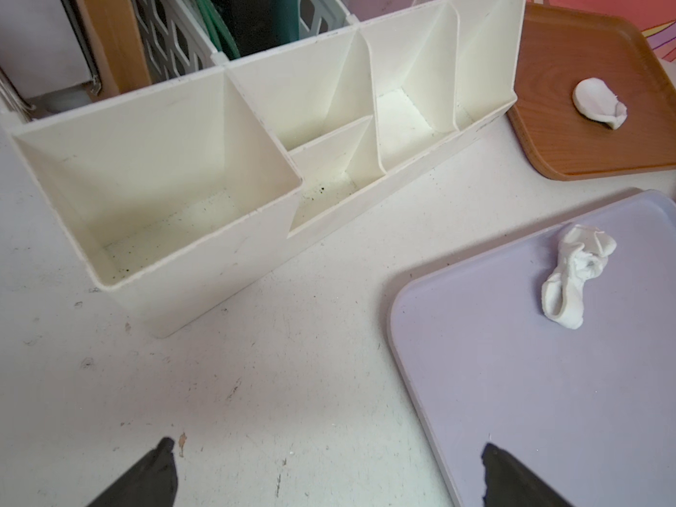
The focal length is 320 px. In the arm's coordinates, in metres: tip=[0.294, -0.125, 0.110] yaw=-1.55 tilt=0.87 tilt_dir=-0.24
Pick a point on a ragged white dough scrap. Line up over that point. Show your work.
Ragged white dough scrap: pixel (571, 281)
Spot straight below the gripper: (274, 444)
Offset right in the image ≈ 0.239 m
Offset up in the image ≈ 0.111 m
Image right, in the arm's axes = (cos(yaw), sin(yaw)) = (cos(-1.55), sin(-1.55)) = (0.021, -1.000)
Image up, in the arm's axes = (-sin(yaw), cos(yaw)) = (1.000, 0.021)
Move = offset right · image right + offset up · image up = 0.239 · (0.021, -1.000) + 0.111 · (1.000, 0.021) = (0.116, -0.237) m
Goal = tip + move = (0.294, -0.125) + (0.116, -0.237) = (0.410, -0.362) m
Distance to move = √(0.116² + (-0.237)²) = 0.264 m
Lined up before the move (within 0.02 m)? 0.264 ≥ 0.02, so no
